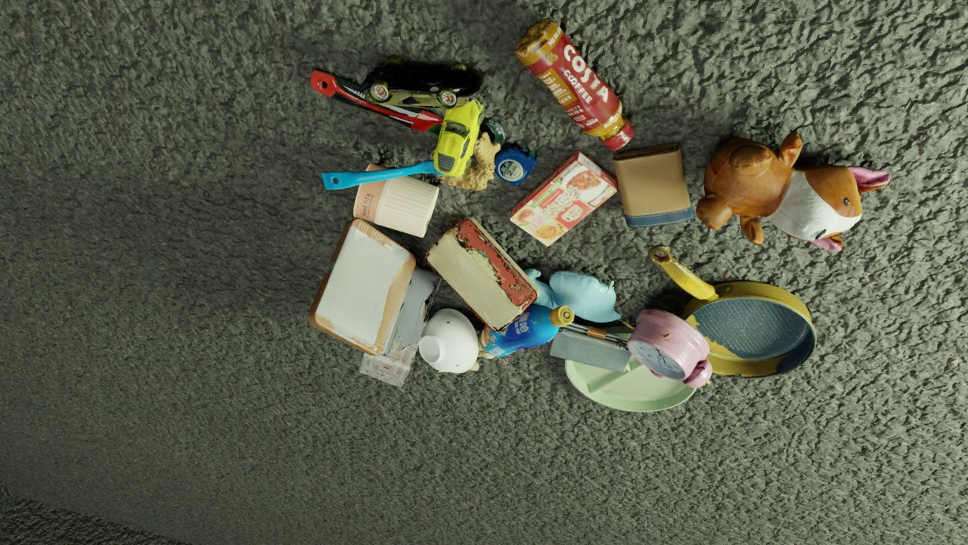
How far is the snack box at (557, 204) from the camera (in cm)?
97.6
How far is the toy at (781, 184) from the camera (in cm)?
83.3
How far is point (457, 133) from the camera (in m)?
0.864
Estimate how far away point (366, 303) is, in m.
1.025
